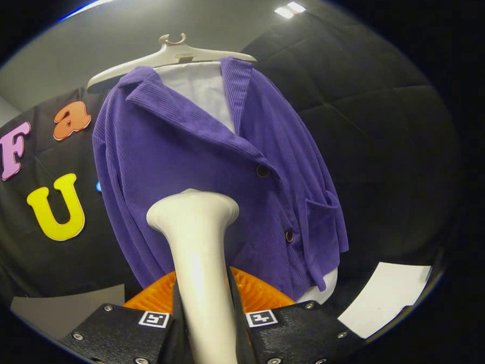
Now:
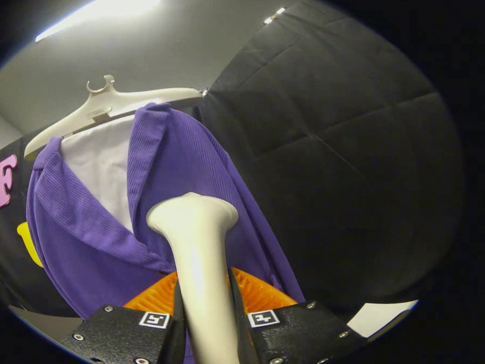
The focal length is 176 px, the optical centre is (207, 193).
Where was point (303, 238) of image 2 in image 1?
hidden
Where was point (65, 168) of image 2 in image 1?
[163, 85]
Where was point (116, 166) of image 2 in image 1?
[213, 90]
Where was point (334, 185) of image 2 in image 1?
[346, 146]
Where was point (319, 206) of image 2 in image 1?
[334, 164]
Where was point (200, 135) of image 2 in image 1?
[268, 83]
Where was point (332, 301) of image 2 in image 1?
[347, 257]
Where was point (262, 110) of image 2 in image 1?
[282, 82]
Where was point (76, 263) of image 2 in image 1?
[174, 168]
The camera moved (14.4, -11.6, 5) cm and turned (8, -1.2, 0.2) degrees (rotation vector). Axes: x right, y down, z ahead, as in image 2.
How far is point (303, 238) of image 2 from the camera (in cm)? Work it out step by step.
Match in image 1: hidden, so can't triangulate
Depth ≈ 65.6 cm
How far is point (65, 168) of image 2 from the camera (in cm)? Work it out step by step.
Match in image 1: (163, 85)
Lens distortion: too large to triangulate
Depth ≈ 19.1 cm
